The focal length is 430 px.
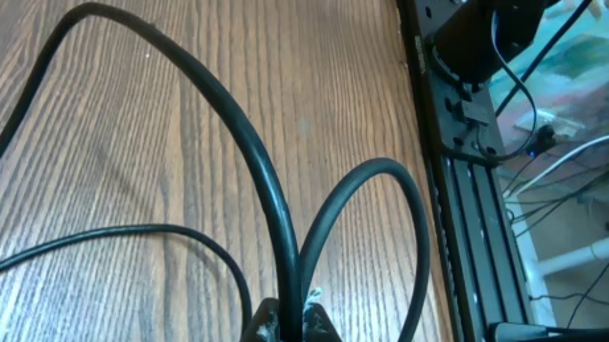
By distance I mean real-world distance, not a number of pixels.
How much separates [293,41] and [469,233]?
0.671ft

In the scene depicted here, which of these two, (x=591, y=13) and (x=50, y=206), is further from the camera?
(x=591, y=13)

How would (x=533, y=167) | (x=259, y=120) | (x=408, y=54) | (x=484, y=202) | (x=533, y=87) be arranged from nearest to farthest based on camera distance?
(x=259, y=120)
(x=484, y=202)
(x=408, y=54)
(x=533, y=87)
(x=533, y=167)

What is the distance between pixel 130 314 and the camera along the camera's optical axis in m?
0.21

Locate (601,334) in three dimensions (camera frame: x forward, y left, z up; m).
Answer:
(0.238, -0.165, -0.091)

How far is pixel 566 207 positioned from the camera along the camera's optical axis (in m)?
1.81

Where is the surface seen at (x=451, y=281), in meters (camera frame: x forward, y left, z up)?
(0.306, -0.104, -0.079)

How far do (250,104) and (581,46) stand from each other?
1244 mm

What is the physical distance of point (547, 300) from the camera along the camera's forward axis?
1.51 meters

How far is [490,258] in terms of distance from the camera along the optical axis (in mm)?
318

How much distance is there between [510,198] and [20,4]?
1.78 meters

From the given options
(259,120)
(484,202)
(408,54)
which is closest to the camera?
(259,120)

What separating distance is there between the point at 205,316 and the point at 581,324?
175.3 centimetres

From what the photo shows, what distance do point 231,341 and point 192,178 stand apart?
97 millimetres

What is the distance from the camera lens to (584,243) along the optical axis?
1752 millimetres

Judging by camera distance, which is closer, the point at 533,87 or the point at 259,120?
the point at 259,120

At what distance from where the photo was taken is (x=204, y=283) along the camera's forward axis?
0.24 meters

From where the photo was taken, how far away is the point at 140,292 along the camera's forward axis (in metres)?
0.22

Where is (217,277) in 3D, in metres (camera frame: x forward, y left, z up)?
(0.243, 0.049, -0.061)

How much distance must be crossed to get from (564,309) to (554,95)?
2.500ft

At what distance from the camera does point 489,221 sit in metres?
0.33

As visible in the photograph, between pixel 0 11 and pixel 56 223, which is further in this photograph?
pixel 0 11

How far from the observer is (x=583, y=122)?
4.946 feet
